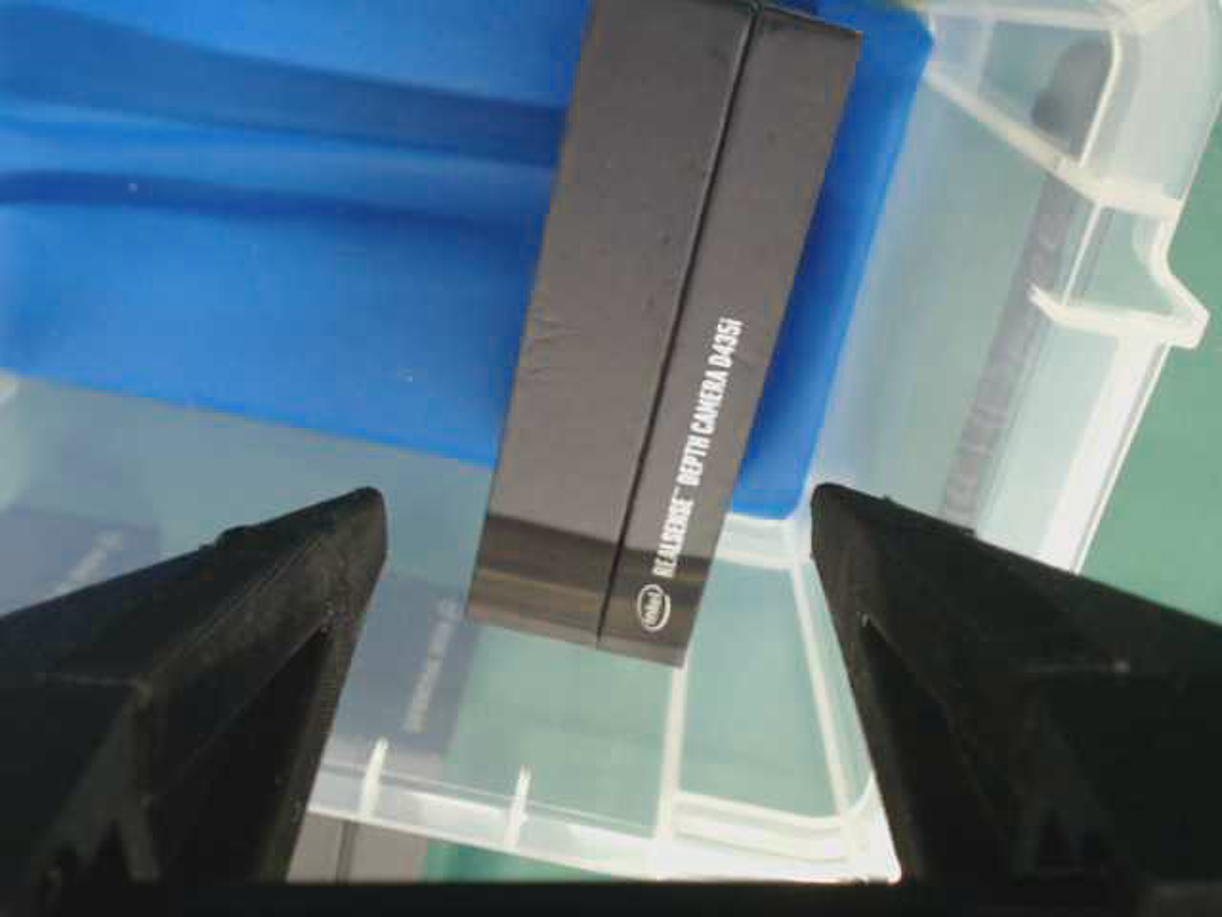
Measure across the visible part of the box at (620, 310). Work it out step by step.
Real span ≈ 5.1 cm
Endpoints: (532, 290), (774, 346)
Span in the image = √((774 − 532)² + (346 − 290)²) = 248 px
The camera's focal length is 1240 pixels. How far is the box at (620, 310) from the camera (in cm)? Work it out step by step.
Distance from the camera = focal length × real span ÷ span in the image = 1240 × 5.1 ÷ 248 = 25.5 cm
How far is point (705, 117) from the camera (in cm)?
24.0
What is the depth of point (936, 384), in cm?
29.0
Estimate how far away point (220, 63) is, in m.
0.33
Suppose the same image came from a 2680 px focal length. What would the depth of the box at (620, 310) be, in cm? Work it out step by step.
Distance from the camera = focal length × real span ÷ span in the image = 2680 × 5.1 ÷ 248 = 55.1 cm
